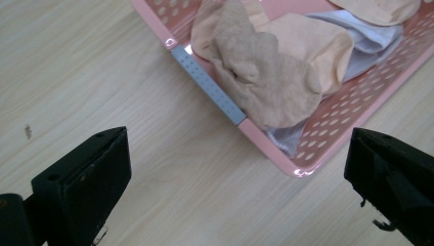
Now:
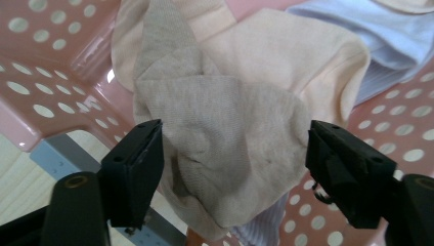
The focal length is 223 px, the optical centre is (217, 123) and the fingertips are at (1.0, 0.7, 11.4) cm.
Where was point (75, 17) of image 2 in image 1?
[178, 6]
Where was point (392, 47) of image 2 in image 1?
[368, 38]
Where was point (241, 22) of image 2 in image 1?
[273, 20]
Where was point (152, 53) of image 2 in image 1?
[224, 25]
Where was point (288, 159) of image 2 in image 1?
[302, 102]
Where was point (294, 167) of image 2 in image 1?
[306, 107]
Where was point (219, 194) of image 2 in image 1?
[262, 104]
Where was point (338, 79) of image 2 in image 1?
[335, 58]
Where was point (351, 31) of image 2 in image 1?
[343, 28]
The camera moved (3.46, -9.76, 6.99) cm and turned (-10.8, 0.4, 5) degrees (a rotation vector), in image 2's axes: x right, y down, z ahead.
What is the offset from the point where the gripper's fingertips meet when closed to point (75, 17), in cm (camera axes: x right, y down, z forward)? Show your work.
In image 1: (178, 6)
Lens distortion: small
Without the rotation = (178, 6) rotated by (10.8, -0.4, -5) degrees = (158, -50)
Shift in x = 158 - 75 = 83 px
Pixels from centre = 158 - 217 = -59 px
Depth = (focal length * move right - pixels from centre * move ahead) / shift = (223 * 3.46 - (-59) * 6.99) / 83 = (771.58 - (-412.41)) / 83 = 1183.99 / 83 = 14.3 cm
Right of the camera = (x - centre x) * depth / focal length = (75 - 217) * 14.3 / 223 = -9.1 cm
Down from the camera = (y - centre y) * depth / focal length = (17 - 123) * 14.3 / 223 = -6.8 cm
Offset = (right, down, depth) - fingertips = (-9.1, -6.8, 14.3) - (1.0, 0.7, 11.4) = (-10.1, -7.5, 2.9) cm
Would the fingertips close on that exact spot? no
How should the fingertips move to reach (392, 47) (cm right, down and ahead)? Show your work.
In image 1: (368, 38)
Lens distortion: small
Without the rotation = (368, 38) rotated by (10.8, -0.4, -5) degrees = (371, -29)
Shift in y = -29 - 47 = -76 px
Pixels from centre = -29 - 123 = -152 px
Depth = (focal length * move down - pixels from centre * move ahead) / shift = (223 * (-9.76) - (-152) * 6.99) / (-76) = (-2176.48 - (-1062.48)) / (-76) = -1114 / (-76) = 14.7 cm
Right of the camera: about 11.7 cm
Down from the camera: about -5.0 cm
Offset = (right, down, depth) - fingertips = (11.7, -5.0, 14.7) - (1.0, 0.7, 11.4) = (10.7, -5.7, 3.3) cm
Would the fingertips close on that exact spot? no
